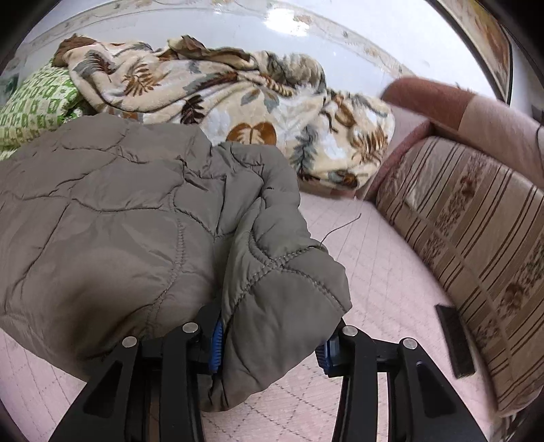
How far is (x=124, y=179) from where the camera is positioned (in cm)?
16.3

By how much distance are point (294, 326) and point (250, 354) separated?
0.91 inches

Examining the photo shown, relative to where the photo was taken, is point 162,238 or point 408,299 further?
point 408,299

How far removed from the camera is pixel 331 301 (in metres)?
0.08

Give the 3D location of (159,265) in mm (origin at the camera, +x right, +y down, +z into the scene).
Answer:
(-73, 21, 126)

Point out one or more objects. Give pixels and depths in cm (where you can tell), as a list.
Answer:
- cushion (476, 217)
- fleecy blanket (237, 99): 39.4 cm

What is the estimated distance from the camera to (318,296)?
81 mm

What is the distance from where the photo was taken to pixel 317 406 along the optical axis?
0.14 metres

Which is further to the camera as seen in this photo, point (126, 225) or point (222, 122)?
point (222, 122)

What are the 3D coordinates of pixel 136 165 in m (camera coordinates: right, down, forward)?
(-0.138, -0.072, 0.178)

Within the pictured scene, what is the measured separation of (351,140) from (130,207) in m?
0.54

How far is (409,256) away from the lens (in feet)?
1.36

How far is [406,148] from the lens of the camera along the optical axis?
497 mm

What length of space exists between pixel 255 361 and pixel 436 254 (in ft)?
1.65

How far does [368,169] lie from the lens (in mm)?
476

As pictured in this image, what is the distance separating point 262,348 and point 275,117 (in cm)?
45.1

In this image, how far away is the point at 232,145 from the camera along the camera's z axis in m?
0.23

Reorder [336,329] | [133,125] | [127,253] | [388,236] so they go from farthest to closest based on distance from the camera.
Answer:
1. [388,236]
2. [133,125]
3. [127,253]
4. [336,329]
